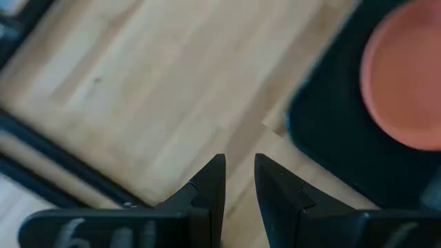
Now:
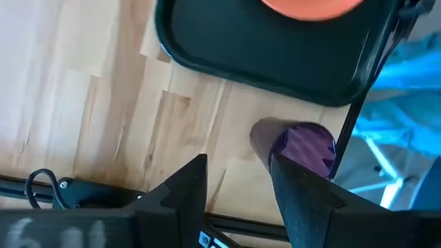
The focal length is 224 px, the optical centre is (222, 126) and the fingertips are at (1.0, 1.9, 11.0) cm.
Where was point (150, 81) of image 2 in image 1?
[261, 145]
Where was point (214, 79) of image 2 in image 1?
[311, 162]
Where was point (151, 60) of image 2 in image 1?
[269, 131]
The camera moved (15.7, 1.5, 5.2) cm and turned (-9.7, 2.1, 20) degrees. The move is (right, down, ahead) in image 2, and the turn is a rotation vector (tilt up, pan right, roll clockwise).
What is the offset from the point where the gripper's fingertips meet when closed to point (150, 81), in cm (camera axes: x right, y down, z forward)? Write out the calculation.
Match in image 1: (261, 145)
Lens distortion: small
Corrected for the turn = (261, 145) rotated by (9.7, -2.1, -20) degrees = (250, 95)
Shift in x = 250 - 150 = 100 px
Pixels from centre = 250 - 222 = 28 px
Depth = (focal length · move right - pixels from centre · move ahead) / shift = (224 · 15.7 - 28 · 5.2) / 100 = (3516.8 - 145.6) / 100 = 3371.2 / 100 = 33.7 cm
Right of the camera = (x - centre x) · depth / focal length = (150 - 222) · 33.7 / 224 = -10.8 cm
Down from the camera = (y - centre y) · depth / focal length = (81 - 126) · 33.7 / 224 = -6.8 cm
Offset = (right, down, depth) - fingertips = (-10.8, -6.8, 33.7) - (1.0, 1.9, 11.0) = (-11.8, -8.7, 22.7) cm
Is that point where the fingertips would close? no
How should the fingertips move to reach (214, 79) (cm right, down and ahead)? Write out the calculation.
Match in image 1: (311, 162)
Lens distortion: small
Corrected for the turn = (311, 162) rotated by (9.7, -2.1, -20) degrees = (302, 94)
Shift in x = 302 - 214 = 88 px
Pixels from centre = 302 - 222 = 80 px
Depth = (focal length · move right - pixels from centre · move ahead) / shift = (224 · 15.7 - 80 · 5.2) / 88 = (3516.8 - 416) / 88 = 3100.8 / 88 = 35.2 cm
Right of the camera = (x - centre x) · depth / focal length = (214 - 222) · 35.2 / 224 = -1.3 cm
Down from the camera = (y - centre y) · depth / focal length = (79 - 126) · 35.2 / 224 = -7.4 cm
Offset = (right, down, depth) - fingertips = (-1.3, -7.4, 35.2) - (1.0, 1.9, 11.0) = (-2.3, -9.3, 24.2) cm
Is that point where the fingertips would close? no
